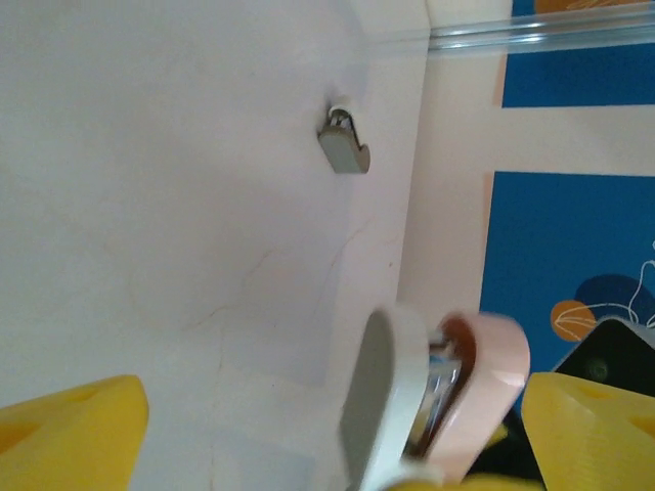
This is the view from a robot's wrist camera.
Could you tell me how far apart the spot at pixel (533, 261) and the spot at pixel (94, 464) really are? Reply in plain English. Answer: Somewhere around 26.6 inches.
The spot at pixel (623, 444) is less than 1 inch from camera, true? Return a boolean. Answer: False
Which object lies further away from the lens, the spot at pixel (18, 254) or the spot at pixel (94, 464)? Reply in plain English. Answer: The spot at pixel (18, 254) is the farther one.
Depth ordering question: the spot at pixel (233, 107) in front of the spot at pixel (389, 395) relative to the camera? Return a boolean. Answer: False
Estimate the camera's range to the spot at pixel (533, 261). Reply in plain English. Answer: That's 25.1 inches.
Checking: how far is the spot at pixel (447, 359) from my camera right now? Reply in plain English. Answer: That's 4.0 inches.
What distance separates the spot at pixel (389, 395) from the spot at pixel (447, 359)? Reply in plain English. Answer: approx 0.7 inches
